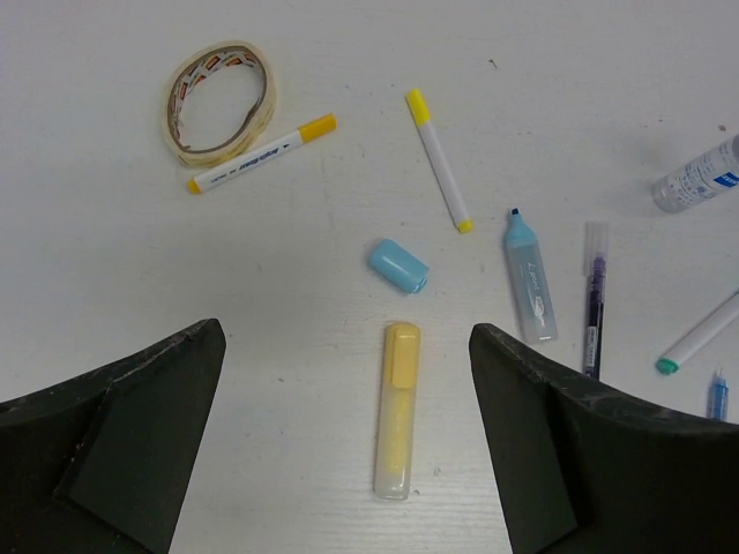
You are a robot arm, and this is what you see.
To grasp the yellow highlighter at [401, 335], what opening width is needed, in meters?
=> My estimate is 0.022 meters.
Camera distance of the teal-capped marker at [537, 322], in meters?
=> Around 0.330 meters.
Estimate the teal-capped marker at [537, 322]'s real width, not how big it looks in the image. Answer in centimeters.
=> Approximately 2.4 centimeters.
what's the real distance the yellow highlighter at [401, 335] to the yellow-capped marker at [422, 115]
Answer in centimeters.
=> That's roughly 17.5 centimeters.
